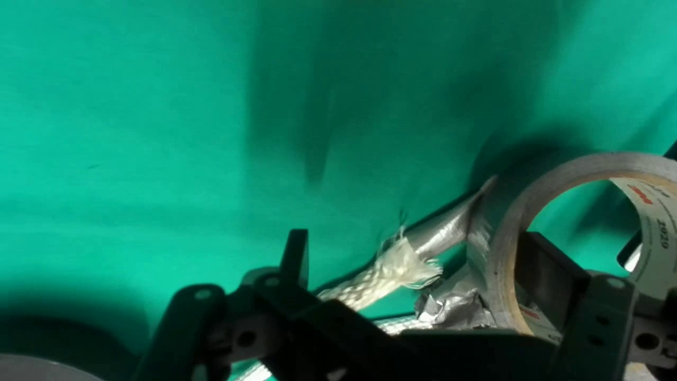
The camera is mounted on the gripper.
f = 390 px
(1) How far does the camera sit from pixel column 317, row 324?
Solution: around 8.9 centimeters
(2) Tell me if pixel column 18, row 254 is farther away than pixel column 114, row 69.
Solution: yes
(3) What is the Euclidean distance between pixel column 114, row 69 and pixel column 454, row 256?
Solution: around 19.5 centimeters
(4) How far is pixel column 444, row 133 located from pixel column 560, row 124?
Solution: around 5.5 centimeters
